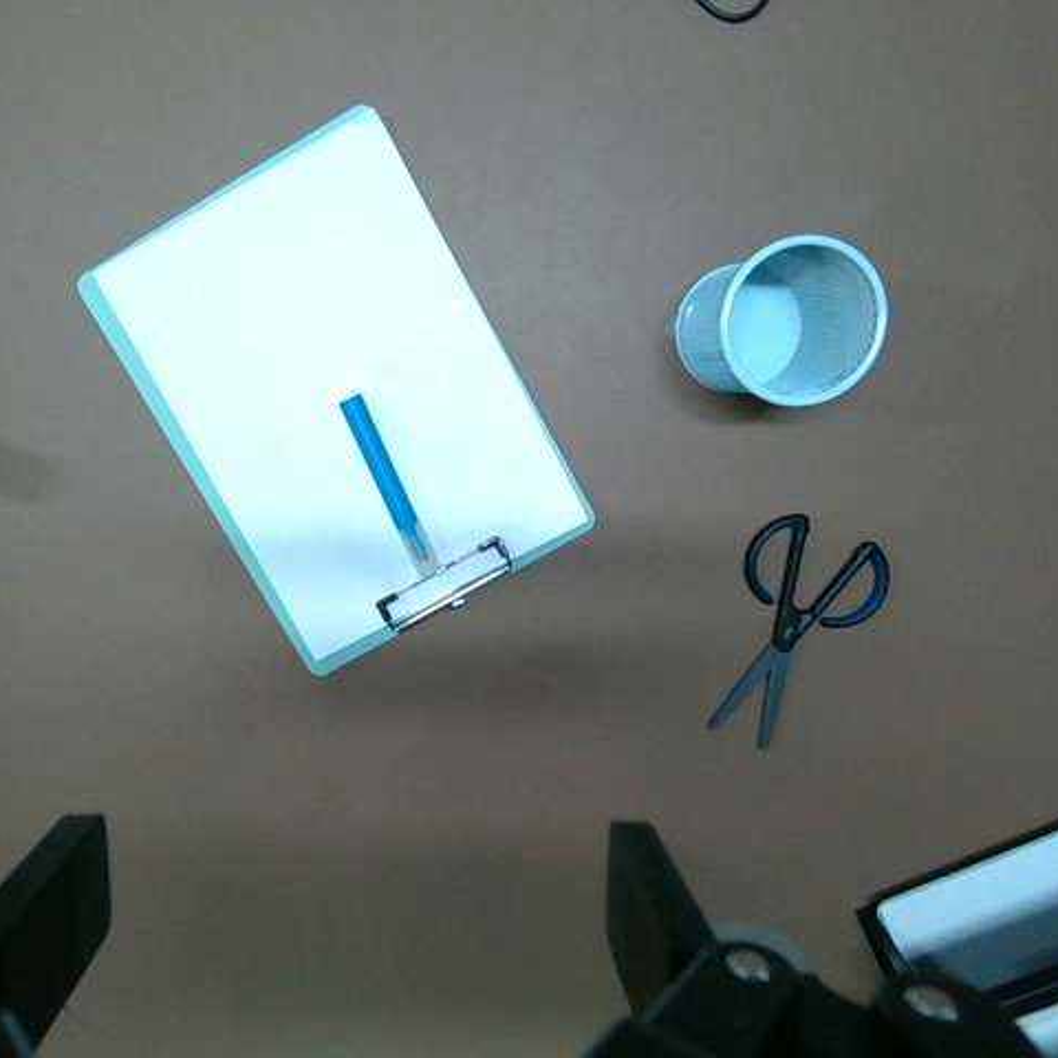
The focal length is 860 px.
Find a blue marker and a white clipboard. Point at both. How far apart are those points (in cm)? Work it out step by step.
Blue marker: at (355, 408), depth ≈ 55.1 cm
White clipboard: at (307, 287), depth ≈ 55.1 cm
Offset in the image plane ≈ 8.5 cm
Depth offset = 55.1 − 55.1 = 0.0 cm
Total distance = √(offset in the image plane² + depth offset²) = √(8.5² + 0.0²) = 8.5 cm
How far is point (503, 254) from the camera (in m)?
0.546
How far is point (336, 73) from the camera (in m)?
0.531
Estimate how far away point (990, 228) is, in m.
0.535
